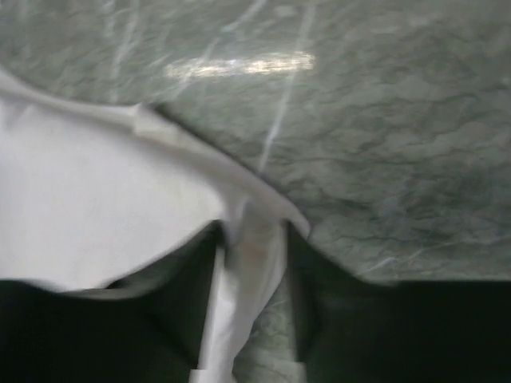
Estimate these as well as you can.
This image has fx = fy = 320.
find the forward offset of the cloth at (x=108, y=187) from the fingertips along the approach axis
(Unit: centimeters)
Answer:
Roughly 4.2 cm.
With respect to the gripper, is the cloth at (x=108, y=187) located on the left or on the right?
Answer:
Should be left.
